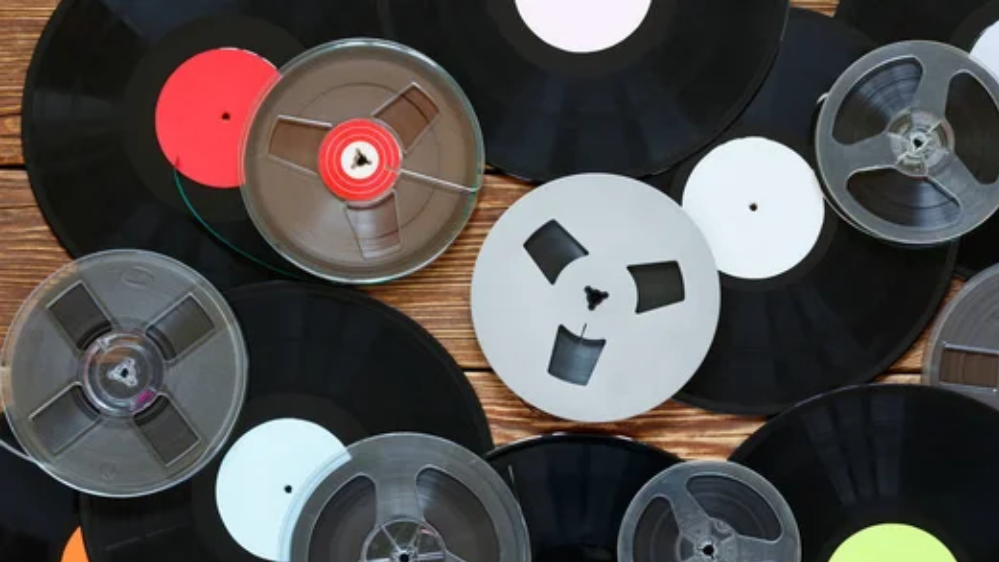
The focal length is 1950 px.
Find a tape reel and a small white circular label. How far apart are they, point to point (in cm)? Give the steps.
Tape reel: at (405, 561), depth ~ 135.4 cm
Small white circular label: at (756, 208), depth ~ 138.1 cm
Difference in the image plane ~ 34.9 cm
Depth difference = 138.1 - 135.4 = 2.7 cm
Distance = sqrt(difference in the image plane**2 + depth difference**2) = sqrt(34.9**2 + 2.7**2) = 35.0 cm
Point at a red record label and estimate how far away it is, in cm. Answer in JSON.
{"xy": [211, 114], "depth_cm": 136.0}
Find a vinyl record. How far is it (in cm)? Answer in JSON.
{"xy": [255, 480], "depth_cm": 135.9}
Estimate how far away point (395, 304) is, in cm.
138.7
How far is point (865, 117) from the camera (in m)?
1.39
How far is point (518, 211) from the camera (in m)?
1.37
